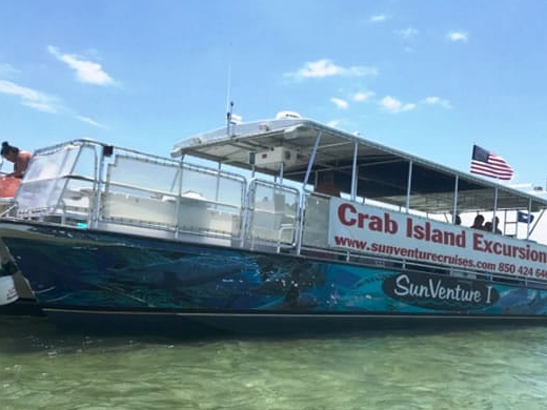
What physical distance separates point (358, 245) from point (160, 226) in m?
3.71

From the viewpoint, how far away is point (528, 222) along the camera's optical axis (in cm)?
1431

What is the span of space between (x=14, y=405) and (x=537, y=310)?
13.0 meters

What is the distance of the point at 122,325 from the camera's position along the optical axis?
23.9 feet

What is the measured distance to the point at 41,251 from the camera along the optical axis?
21.7 ft

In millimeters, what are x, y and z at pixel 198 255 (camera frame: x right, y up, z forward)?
(-1025, -695, 7574)

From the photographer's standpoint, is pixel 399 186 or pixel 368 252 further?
pixel 399 186

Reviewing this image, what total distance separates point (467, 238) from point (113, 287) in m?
7.98

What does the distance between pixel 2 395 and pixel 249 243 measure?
4.33 meters

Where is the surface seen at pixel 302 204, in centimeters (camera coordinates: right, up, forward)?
(46, 1, 896)

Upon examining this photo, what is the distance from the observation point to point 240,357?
21.7 ft

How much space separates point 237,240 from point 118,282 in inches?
75.1

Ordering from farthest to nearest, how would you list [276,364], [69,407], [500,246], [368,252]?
[500,246] → [368,252] → [276,364] → [69,407]

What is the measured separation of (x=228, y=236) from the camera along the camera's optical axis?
817 centimetres

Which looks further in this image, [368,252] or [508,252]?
[508,252]

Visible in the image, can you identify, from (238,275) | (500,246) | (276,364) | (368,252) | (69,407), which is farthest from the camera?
(500,246)

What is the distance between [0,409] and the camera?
4242 millimetres

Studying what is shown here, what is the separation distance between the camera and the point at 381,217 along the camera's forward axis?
1009 cm

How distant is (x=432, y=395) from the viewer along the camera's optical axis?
551 cm

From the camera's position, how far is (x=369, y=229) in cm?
986

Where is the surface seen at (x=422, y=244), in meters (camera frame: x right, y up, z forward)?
(2.89, -0.77, 10.88)

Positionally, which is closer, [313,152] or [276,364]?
[276,364]

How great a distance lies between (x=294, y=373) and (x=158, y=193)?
3043mm
